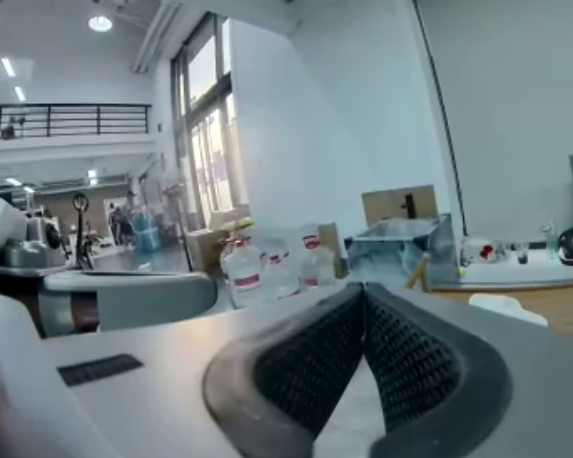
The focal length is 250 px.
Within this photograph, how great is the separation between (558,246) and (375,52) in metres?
1.934

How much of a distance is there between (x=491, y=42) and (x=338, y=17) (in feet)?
4.366

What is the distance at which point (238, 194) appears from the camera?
4014 millimetres

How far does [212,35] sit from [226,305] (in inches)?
179.81

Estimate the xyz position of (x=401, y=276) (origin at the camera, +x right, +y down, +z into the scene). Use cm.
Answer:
(58.9, 27.5, 125.8)

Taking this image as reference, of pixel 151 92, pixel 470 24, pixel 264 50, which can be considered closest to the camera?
pixel 470 24

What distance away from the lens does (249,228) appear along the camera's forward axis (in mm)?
3193

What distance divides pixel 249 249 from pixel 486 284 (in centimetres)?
172.5

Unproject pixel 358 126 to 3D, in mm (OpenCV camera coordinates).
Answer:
(547, -806, 1814)

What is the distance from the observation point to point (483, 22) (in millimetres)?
966

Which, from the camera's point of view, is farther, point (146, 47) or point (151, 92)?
point (151, 92)

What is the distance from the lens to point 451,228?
4.614ft

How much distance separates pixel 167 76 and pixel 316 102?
567.2 centimetres

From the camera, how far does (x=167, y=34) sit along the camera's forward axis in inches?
184.64

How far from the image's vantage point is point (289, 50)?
219.0 cm

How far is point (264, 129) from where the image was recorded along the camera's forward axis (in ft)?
9.042

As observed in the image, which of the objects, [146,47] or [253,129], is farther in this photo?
[146,47]

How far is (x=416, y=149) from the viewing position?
4.893ft

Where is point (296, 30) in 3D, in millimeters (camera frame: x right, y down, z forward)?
(-15, -1949, 2053)

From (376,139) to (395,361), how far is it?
6.178 ft

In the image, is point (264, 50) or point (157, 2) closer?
point (264, 50)

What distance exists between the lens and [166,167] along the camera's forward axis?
588.8 centimetres

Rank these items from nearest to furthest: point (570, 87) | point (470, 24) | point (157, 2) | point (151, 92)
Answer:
1. point (570, 87)
2. point (470, 24)
3. point (157, 2)
4. point (151, 92)
